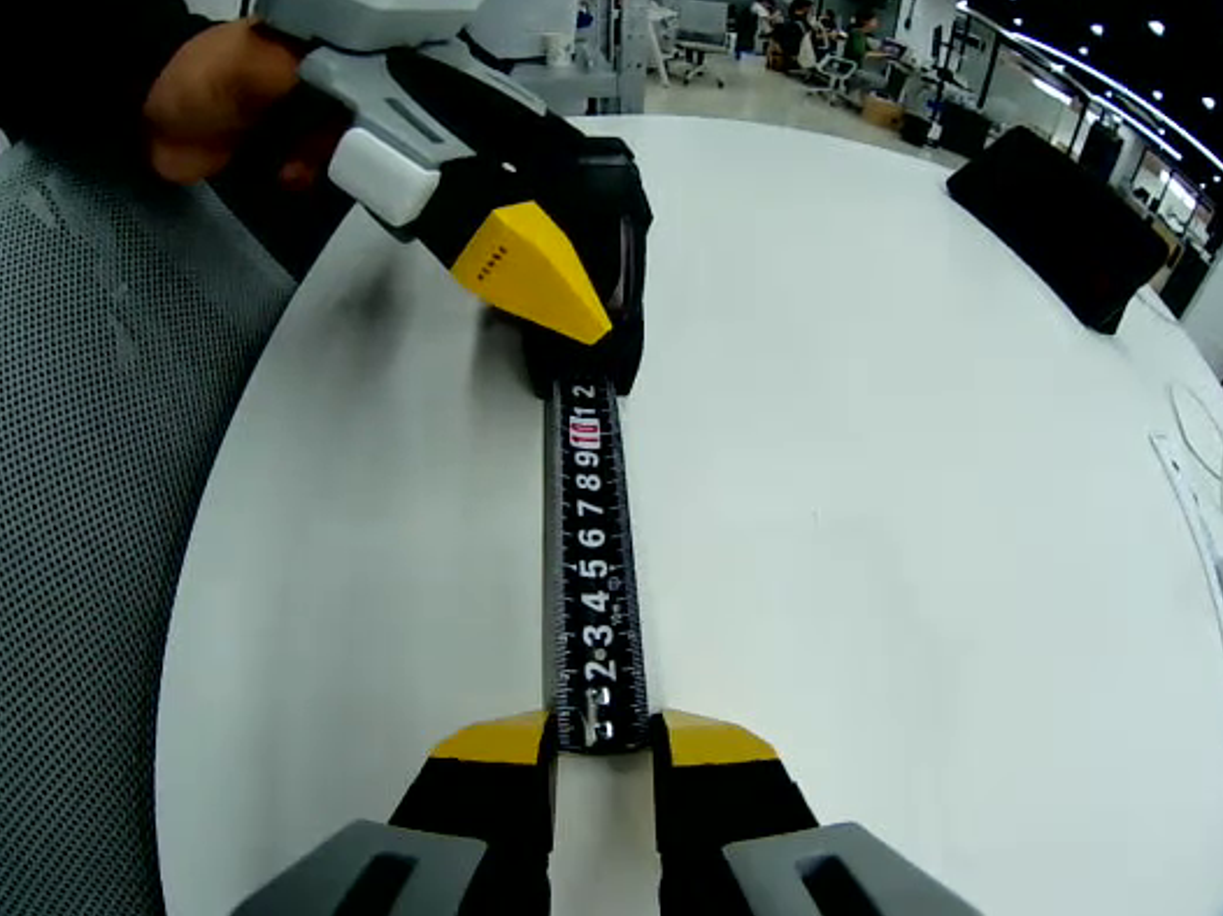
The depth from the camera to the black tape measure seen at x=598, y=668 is 12 centimeters.
